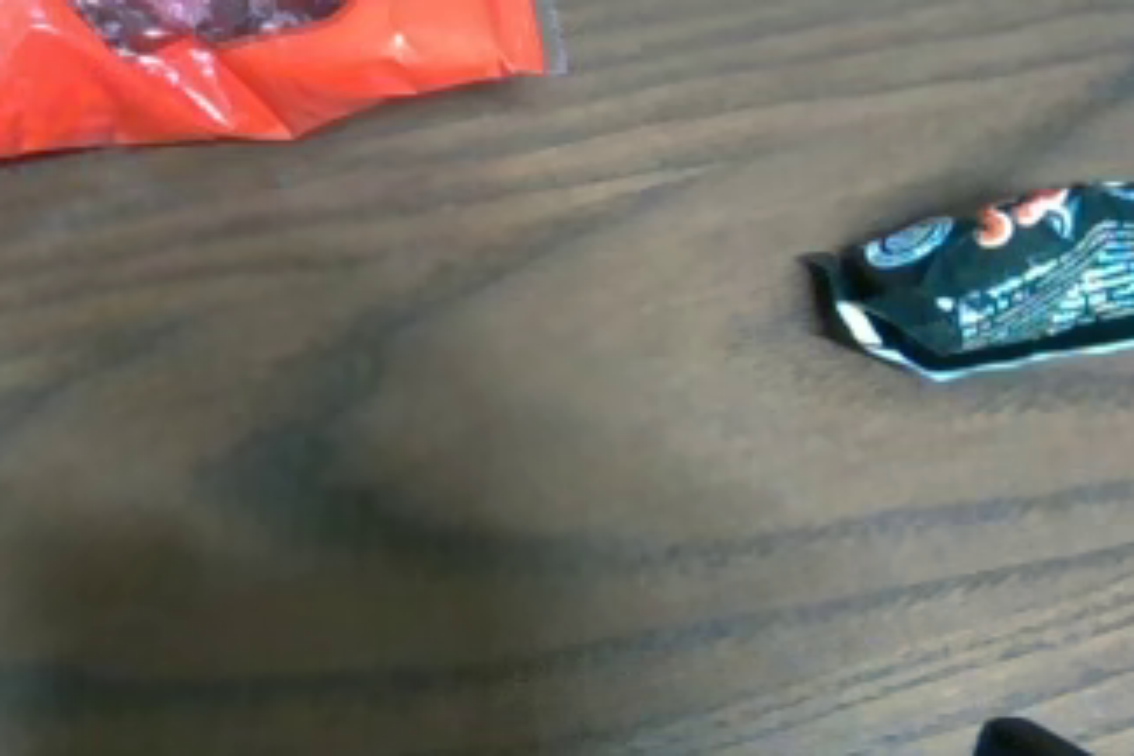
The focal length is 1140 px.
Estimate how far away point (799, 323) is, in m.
0.215
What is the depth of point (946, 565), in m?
0.199
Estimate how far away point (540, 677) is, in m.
0.192
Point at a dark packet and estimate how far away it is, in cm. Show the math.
Pixel: (1097, 267)
Opposite edges: (1061, 190), (1089, 352)
Size in the image = sqrt((1089 - 1061)**2 + (352 - 190)**2) = 164 px
True size ~ 3.0 cm
Depth = focal length * true size / size in the image = 1140 * 3.0 / 164 = 20.9 cm
